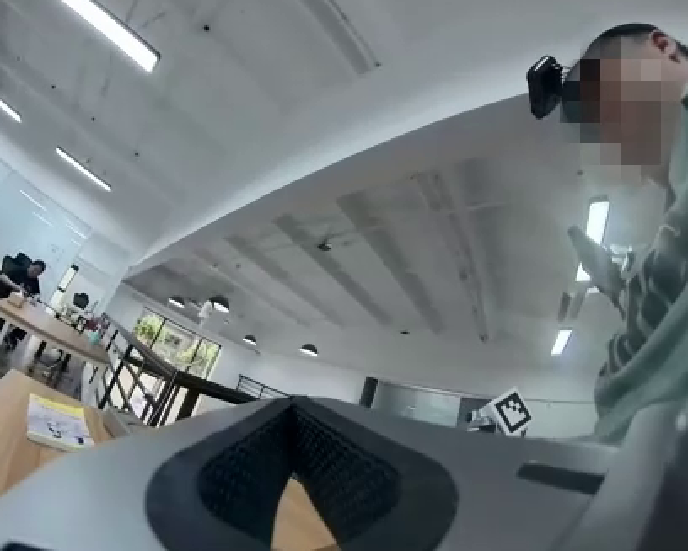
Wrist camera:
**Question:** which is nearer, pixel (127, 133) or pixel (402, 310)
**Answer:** pixel (127, 133)

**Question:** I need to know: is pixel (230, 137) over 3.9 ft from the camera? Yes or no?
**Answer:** yes

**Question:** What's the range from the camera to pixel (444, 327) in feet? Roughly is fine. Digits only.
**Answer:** 21

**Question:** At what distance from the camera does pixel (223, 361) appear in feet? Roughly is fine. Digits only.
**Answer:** 26

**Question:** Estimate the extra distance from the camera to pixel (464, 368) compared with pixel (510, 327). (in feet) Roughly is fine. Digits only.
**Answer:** 3

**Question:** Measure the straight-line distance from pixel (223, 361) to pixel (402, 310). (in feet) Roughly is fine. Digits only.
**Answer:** 20

